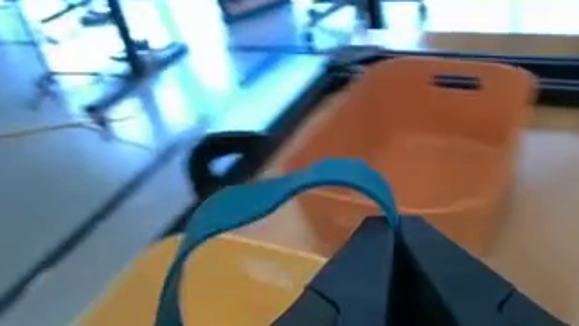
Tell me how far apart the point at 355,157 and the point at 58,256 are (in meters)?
1.71

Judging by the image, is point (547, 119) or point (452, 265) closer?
point (452, 265)

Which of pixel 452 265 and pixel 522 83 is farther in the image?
pixel 522 83

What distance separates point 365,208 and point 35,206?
2.14 metres

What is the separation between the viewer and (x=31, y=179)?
2.43 meters

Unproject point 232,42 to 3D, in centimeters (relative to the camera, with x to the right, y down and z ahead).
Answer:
(-31.1, -68.3, 331.2)

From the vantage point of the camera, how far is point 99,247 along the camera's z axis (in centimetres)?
196.4

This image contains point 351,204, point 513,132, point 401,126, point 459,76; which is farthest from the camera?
point 401,126

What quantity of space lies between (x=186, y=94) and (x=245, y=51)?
0.48 meters

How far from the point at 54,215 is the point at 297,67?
1.27 meters

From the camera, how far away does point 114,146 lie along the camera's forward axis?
2.54 meters

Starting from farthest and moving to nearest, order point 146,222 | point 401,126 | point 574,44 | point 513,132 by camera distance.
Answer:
1. point 146,222
2. point 574,44
3. point 401,126
4. point 513,132

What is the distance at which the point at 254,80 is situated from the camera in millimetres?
2818

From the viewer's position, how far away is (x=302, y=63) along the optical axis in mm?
2862

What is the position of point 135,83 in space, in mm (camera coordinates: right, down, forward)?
(-772, -405, 3028)

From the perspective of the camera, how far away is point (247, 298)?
37.1 centimetres

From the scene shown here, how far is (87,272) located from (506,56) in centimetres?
158.4

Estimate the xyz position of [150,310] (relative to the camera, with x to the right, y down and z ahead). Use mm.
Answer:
(-82, 88, 360)

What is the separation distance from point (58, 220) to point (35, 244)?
0.399ft

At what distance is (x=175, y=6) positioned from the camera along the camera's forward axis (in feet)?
13.00

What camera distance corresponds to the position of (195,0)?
13.095 ft

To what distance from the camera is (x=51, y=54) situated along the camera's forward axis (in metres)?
3.56
